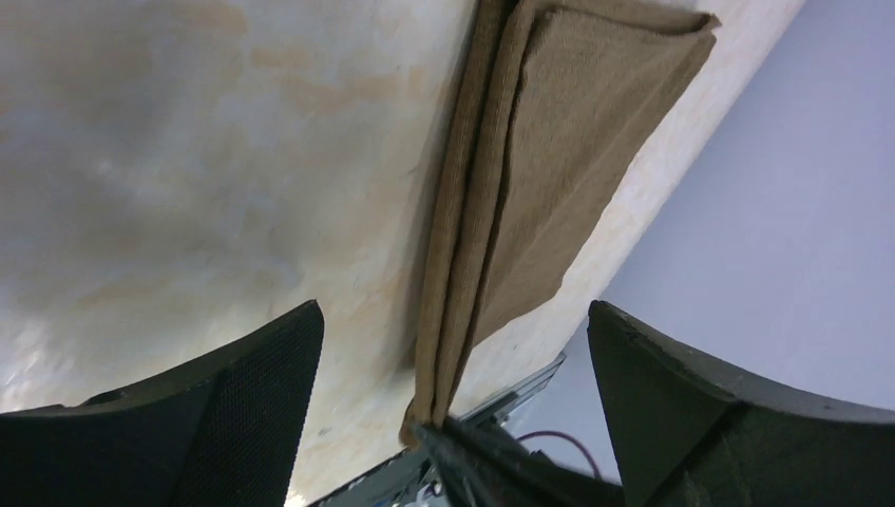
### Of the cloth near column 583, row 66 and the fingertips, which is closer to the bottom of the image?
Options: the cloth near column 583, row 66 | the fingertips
the fingertips

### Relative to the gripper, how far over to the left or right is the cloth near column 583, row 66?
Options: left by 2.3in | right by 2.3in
right by 2.3in

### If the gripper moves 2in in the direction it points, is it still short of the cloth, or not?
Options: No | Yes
Yes

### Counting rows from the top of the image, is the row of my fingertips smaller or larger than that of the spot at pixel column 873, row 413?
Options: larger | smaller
smaller

